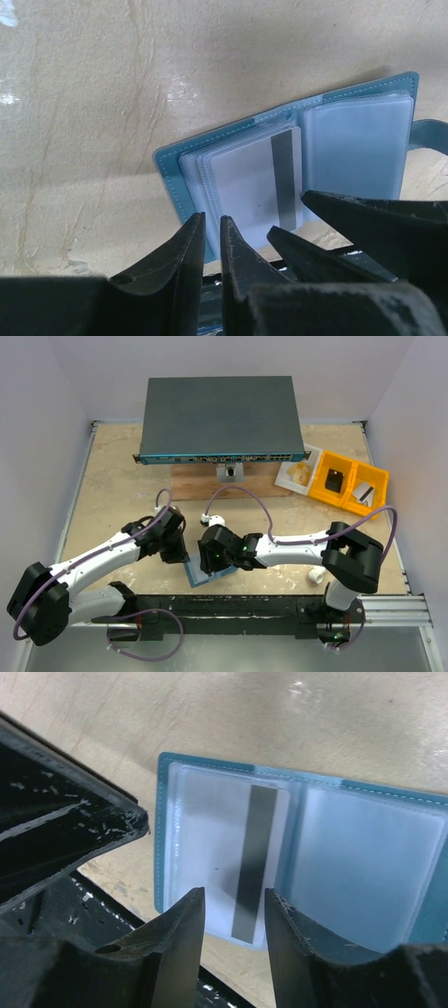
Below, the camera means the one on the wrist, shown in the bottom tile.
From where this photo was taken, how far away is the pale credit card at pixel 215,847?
16.3 centimetres

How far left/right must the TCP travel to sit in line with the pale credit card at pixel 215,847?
1.0 centimetres to the left

